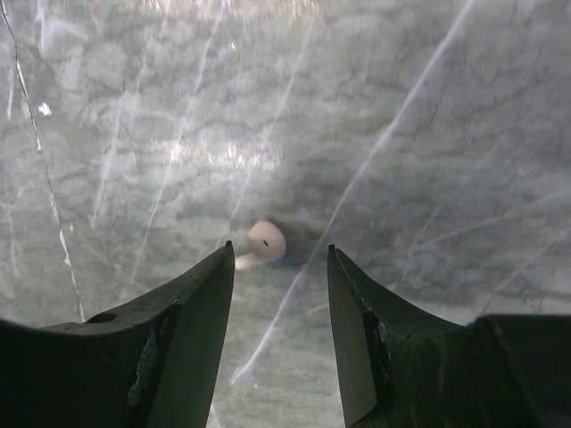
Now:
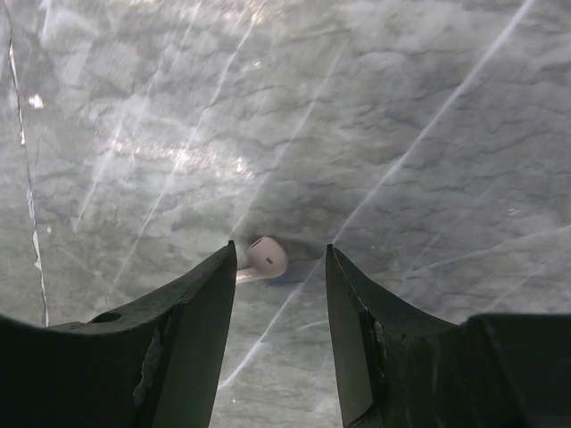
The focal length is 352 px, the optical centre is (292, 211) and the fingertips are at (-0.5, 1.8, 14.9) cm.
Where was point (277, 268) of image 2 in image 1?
[276, 252]
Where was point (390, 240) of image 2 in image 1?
[389, 214]
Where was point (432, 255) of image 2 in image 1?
[436, 227]
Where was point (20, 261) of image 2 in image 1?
[53, 259]
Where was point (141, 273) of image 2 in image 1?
[155, 264]
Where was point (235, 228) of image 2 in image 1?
[234, 214]
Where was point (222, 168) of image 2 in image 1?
[214, 155]
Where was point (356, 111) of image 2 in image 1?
[337, 82]
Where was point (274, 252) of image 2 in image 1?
[273, 235]
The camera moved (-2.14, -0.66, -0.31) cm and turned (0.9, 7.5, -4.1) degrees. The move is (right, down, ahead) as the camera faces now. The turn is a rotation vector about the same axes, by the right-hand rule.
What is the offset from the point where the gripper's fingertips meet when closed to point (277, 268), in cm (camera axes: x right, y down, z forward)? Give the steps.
In image 1: (276, 252)
Lens distortion: small
Corrected for the turn = (276, 252) rotated by (-0.9, -7.5, 4.1) degrees = (226, 255)
Parallax in x = 226 - 277 = -51 px
Pixels from centre = 226 - 292 = -66 px
Depth = (focal length × move right - pixels from centre × move ahead) / parallax = (352 × (-2.14) - (-66) × (-0.31)) / (-51) = (-753.28 - 20.46) / (-51) = -773.74 / (-51) = 15.2 cm
Right of the camera = (x - centre x) × depth / focal length = (277 - 292) × 15.2 / 352 = -0.6 cm
Down from the camera = (y - centre y) × depth / focal length = (268 - 211) × 15.2 / 352 = 2.5 cm
From the fingertips = (right, down, depth) - fingertips = (-0.6, 2.5, 15.2) - (-0.5, 1.8, 14.9) = (-0.1, 0.7, 0.3) cm
Between the fingers? yes
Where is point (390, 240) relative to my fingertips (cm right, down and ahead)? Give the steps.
In image 1: (389, 214)
Lens distortion: small
Corrected for the turn = (389, 214) rotated by (-0.9, -7.5, 4.1) degrees = (340, 225)
Parallax in x = 340 - 390 = -50 px
Pixels from centre = 340 - 292 = 48 px
Depth = (focal length × move right - pixels from centre × move ahead) / parallax = (352 × (-2.14) - 48 × (-0.31)) / (-50) = (-753.28 - (-14.88)) / (-50) = -738.4 / (-50) = 14.8 cm
Right of the camera = (x - centre x) × depth / focal length = (390 - 292) × 14.8 / 352 = 4.1 cm
Down from the camera = (y - centre y) × depth / focal length = (240 - 211) × 14.8 / 352 = 1.2 cm
From the fingertips = (right, down, depth) - fingertips = (4.1, 1.2, 14.8) - (-0.5, 1.8, 14.9) = (4.6, -0.6, -0.1) cm
Between the fingers? maybe
